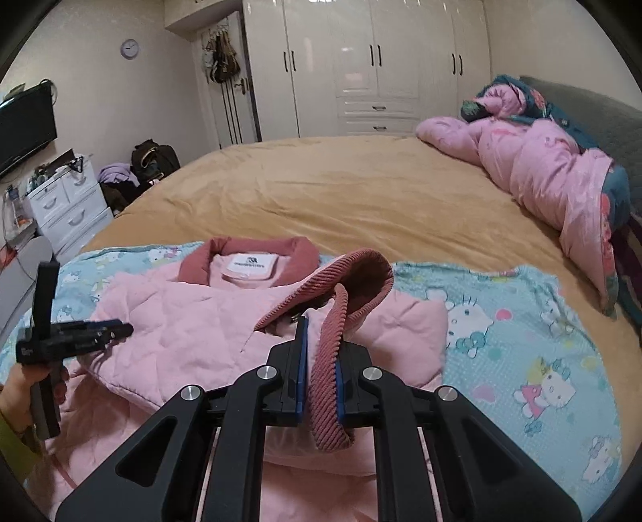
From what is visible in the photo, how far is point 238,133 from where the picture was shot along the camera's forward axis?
2.602 meters

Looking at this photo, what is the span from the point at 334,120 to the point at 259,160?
1.406 m

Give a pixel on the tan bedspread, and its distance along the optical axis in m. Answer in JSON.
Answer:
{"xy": [341, 193], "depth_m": 0.648}

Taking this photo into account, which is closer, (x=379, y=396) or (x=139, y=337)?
(x=379, y=396)

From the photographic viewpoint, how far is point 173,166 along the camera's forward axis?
5.924 ft

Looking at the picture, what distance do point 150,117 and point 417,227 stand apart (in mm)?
2678

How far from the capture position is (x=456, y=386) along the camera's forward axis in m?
0.223

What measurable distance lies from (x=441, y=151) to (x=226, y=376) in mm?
1270

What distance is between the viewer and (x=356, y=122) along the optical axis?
205.1 cm

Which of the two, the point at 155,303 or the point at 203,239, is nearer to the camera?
the point at 155,303

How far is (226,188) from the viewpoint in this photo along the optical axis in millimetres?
783

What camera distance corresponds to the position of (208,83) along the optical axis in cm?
227.2

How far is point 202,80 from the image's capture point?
2252mm

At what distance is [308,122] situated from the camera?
2108 mm

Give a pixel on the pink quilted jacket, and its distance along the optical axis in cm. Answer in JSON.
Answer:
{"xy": [193, 321], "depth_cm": 22.4}

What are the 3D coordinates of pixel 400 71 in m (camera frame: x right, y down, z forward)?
(0.740, -1.750, 1.647)

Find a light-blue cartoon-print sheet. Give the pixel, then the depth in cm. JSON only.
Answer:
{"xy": [522, 341], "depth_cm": 24.1}

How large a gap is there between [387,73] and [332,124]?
0.754 metres

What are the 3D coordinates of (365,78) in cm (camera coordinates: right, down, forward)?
(42.2, -168.8, 175.2)

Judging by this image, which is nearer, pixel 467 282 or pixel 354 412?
pixel 354 412
